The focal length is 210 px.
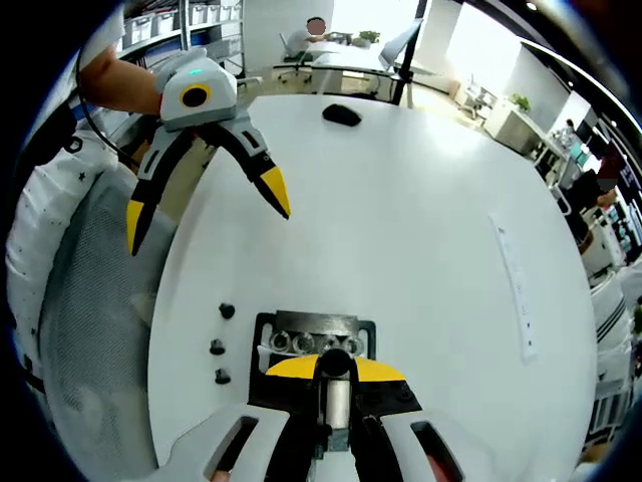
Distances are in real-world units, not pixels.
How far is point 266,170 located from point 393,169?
27.4 cm

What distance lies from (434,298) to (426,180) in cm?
24.0

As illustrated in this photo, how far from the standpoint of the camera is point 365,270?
0.271 metres

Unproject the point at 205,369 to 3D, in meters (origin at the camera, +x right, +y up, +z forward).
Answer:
(-0.148, -0.130, 0.194)

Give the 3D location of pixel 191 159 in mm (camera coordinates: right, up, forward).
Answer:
(-1143, 804, 1330)

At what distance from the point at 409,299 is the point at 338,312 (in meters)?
0.094

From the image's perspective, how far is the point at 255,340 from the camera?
0.214 meters

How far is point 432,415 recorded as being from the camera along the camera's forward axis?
0.050 meters

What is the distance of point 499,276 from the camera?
0.955ft

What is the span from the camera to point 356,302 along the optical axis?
25.1cm

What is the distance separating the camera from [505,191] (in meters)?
0.415

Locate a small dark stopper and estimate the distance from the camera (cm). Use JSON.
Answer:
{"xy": [336, 363], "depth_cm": 11.5}

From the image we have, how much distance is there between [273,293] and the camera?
24.5 centimetres

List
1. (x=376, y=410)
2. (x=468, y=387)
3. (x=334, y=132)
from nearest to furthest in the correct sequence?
(x=376, y=410), (x=468, y=387), (x=334, y=132)

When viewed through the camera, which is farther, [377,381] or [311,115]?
[311,115]

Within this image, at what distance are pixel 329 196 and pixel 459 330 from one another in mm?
277

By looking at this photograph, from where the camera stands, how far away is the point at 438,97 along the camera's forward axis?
286.8 centimetres

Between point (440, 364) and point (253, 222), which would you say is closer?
point (440, 364)
